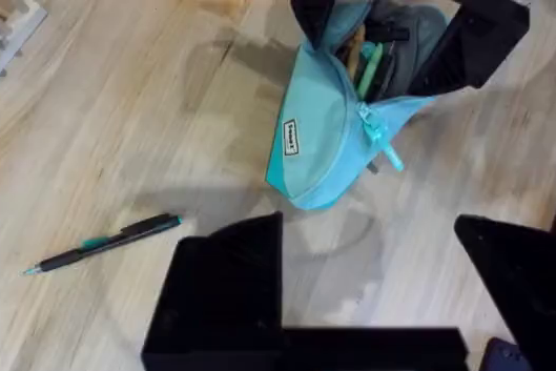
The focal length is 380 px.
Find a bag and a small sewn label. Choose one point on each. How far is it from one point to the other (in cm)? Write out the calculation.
Bag: at (334, 130), depth: about 32.9 cm
Small sewn label: at (290, 135), depth: about 35.2 cm
Gap in the image plane: about 3.8 cm
Depth gap = 35.2 - 32.9 = 2.3 cm
Straight-line distance = sqrt(gap in the image plane^2 + depth gap^2) = sqrt(3.8^2 + 2.3^2) = 4.4 cm
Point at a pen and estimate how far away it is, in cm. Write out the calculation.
Pixel: (147, 227)
Opposite edges: (24, 271), (179, 216)
Size in pixels = sqrt((179 - 24)^2 + (271 - 216)^2) = 164 px
True size: about 14.7 cm
Depth = focal length * true size / size in pixels = 380 * 14.7 / 164 = 34.1 cm
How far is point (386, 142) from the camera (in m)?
0.34
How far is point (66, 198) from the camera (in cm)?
36.2
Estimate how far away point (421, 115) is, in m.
0.42
